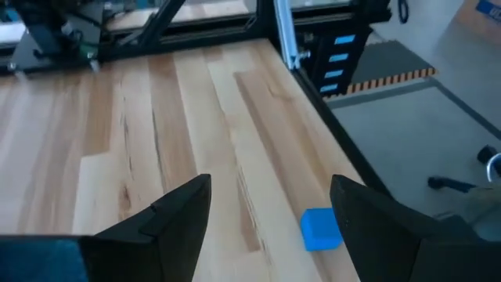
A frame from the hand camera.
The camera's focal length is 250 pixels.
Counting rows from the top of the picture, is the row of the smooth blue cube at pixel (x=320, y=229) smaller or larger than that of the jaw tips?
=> larger
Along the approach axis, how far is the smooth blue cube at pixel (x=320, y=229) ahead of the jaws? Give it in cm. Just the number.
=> 9.3
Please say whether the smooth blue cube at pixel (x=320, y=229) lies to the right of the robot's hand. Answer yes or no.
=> yes
